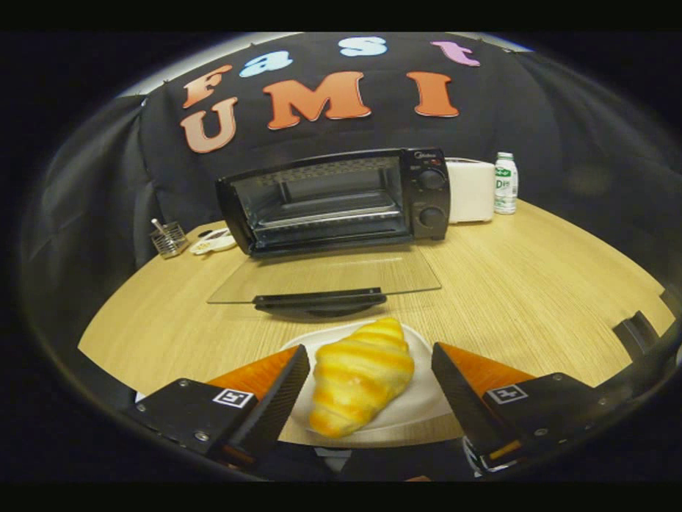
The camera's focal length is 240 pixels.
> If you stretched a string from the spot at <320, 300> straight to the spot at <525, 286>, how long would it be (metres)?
0.263 meters
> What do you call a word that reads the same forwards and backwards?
It's called a palindrome.
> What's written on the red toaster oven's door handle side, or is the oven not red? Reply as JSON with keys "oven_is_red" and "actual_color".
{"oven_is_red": false, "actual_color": "black"}
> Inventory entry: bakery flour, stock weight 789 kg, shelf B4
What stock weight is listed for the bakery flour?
The listed stock weight is 789 kg.
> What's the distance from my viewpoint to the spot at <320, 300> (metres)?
0.260 meters
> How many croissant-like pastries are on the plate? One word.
One
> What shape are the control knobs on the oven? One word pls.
Round
